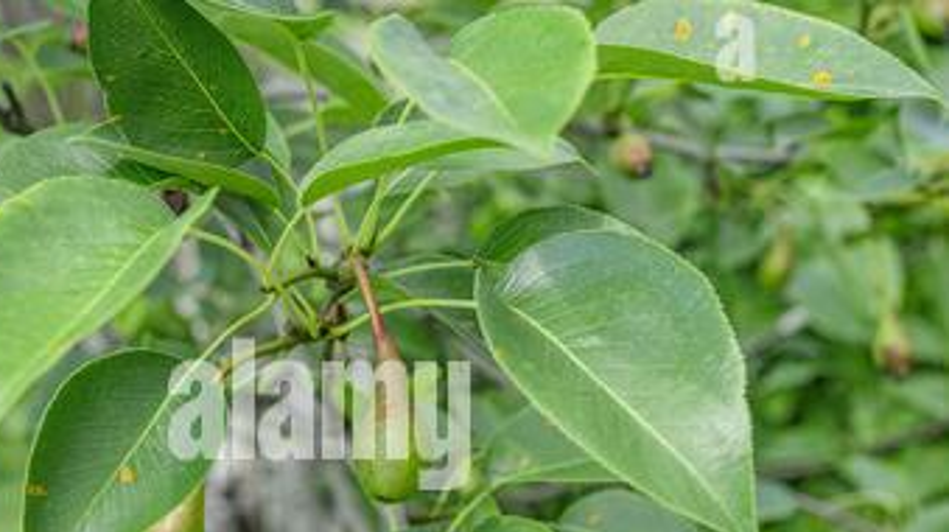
Operator: Give the 3D distance separating the spot at [681, 427] and the spot at [508, 54]. Answer in inches.
Robot: 2.8 inches
Operator: The green leaf at [631, 371] from the unripe pear at [387, 432], distance? Answer in inches.
Robot: 2.0 inches
Operator: What is the depth value of the unripe pear at [387, 432]? Answer in inches.
Robot: 15.3 inches
Operator: Let me know whether the green leaf at [631, 371] is farther from the camera than 8.7 inches.
Robot: yes
Operator: Quick one: depth of the spot at [508, 54]? Answer in inches.
Robot: 13.6 inches
Operator: Give the 3D distance separating the spot at [816, 51] and the spot at [76, 407]. Answer in inches.
Robot: 5.9 inches
